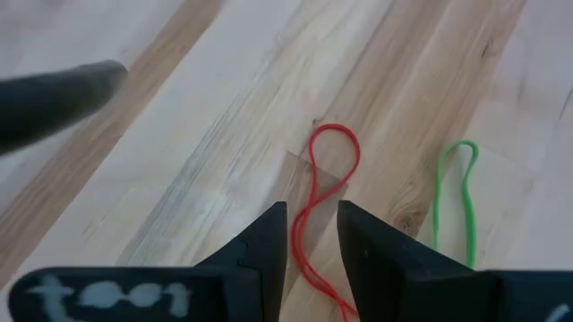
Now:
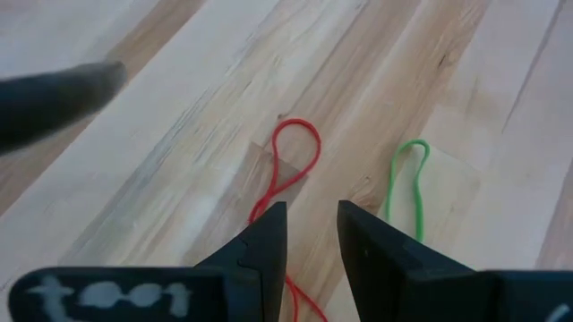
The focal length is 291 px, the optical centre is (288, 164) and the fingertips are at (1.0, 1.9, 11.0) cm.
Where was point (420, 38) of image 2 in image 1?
[459, 27]
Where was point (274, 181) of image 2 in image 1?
[313, 191]
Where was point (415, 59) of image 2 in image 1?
[455, 51]
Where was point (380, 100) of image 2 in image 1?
[419, 99]
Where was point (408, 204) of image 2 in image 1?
[457, 209]
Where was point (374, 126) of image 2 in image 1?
[415, 127]
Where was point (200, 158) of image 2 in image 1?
[236, 170]
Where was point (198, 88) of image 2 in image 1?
[227, 95]
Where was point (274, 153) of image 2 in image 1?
[311, 161]
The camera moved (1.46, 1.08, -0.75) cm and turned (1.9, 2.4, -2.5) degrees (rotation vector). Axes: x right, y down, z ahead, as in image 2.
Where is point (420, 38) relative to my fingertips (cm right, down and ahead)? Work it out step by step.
Same point in image 1: (459, 27)
Lens distortion: small
Corrected for the turn = (459, 27) rotated by (-1.9, -2.4, 2.5) degrees = (446, 49)
Shift in x = 446 - 420 = 26 px
Pixels from centre = 446 - 288 = 158 px
Depth = (focal length × move right - pixels from centre × move ahead) / shift = (291 × 1.46 - 158 × (-0.75)) / 26 = (424.86 - (-118.5)) / 26 = 543.36 / 26 = 20.9 cm
Right of the camera ≈ 9.6 cm
Down from the camera ≈ -9.2 cm
From the fingertips = (right, down, depth) - fingertips = (9.6, -9.2, 20.9) - (1.0, 1.9, 11.0) = (8.6, -11.1, 9.9) cm
Would the fingertips close on that exact spot? no
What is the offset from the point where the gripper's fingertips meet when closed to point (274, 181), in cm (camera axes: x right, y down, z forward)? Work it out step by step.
Same point in image 1: (313, 191)
Lens distortion: small
Corrected for the turn = (313, 191) rotated by (-1.9, -2.4, 2.5) degrees = (299, 201)
Shift in x = 299 - 274 = 25 px
Pixels from centre = 299 - 288 = 11 px
Depth = (focal length × move right - pixels from centre × move ahead) / shift = (291 × 1.46 - 11 × (-0.75)) / 25 = (424.86 - (-8.25)) / 25 = 433.11 / 25 = 17.3 cm
Right of the camera = (x - centre x) × depth / focal length = (274 - 288) × 17.3 / 291 = -0.8 cm
Down from the camera = (y - centre y) × depth / focal length = (181 - 164) × 17.3 / 291 = 1.0 cm
From the fingertips = (right, down, depth) - fingertips = (-0.8, 1.0, 17.3) - (1.0, 1.9, 11.0) = (-1.8, -0.9, 6.3) cm
Would the fingertips close on that exact spot? no
